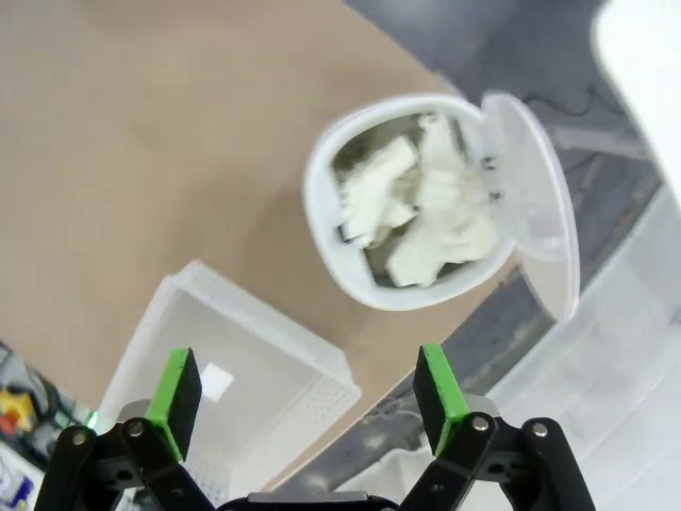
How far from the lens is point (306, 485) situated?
1758 mm

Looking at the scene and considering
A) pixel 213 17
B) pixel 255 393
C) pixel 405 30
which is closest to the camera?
pixel 213 17

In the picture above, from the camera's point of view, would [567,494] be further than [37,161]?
No

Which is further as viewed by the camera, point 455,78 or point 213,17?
point 455,78

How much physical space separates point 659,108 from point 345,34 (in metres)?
0.409

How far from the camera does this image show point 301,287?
1.295 ft

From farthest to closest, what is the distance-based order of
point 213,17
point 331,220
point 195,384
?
point 213,17
point 331,220
point 195,384

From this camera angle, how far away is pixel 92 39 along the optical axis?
28.0cm

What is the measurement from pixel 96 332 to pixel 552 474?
18.75 inches

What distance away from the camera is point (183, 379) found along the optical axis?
4.58 inches

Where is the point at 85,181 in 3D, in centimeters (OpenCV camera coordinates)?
(-26.4, -8.6, 33.4)

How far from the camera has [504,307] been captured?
1448mm

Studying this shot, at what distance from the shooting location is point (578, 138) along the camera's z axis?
2.342 ft

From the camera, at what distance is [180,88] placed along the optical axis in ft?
1.023

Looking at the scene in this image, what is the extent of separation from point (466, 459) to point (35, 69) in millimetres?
480

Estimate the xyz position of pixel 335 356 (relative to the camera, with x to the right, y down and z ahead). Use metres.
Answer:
(-0.005, 0.093, 0.390)

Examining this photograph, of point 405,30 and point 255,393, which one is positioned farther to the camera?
point 405,30

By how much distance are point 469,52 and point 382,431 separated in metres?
1.569

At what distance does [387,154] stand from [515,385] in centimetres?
147.4

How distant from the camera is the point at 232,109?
12.76 inches

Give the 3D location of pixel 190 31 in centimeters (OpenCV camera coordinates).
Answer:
(-13.7, -21.4, 29.2)

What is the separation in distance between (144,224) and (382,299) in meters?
0.257

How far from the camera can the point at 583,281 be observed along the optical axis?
143.1 cm
